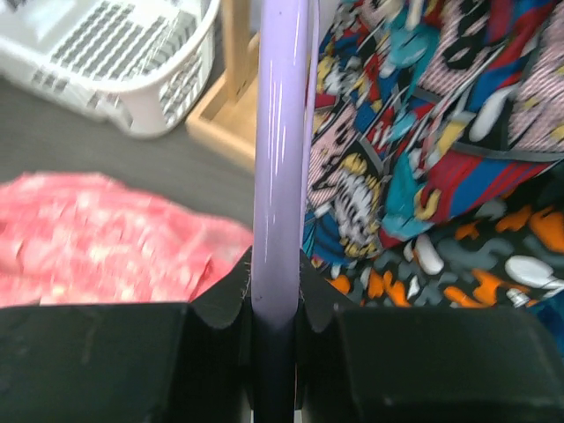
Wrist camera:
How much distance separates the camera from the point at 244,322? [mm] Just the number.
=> 75
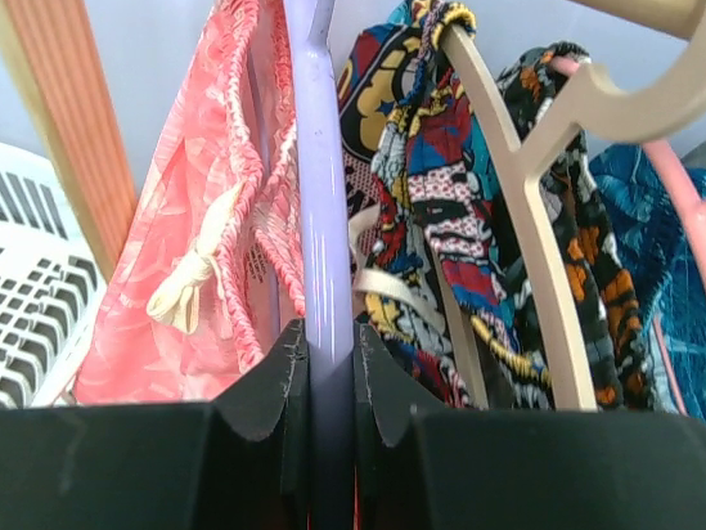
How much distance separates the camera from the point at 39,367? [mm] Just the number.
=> 566
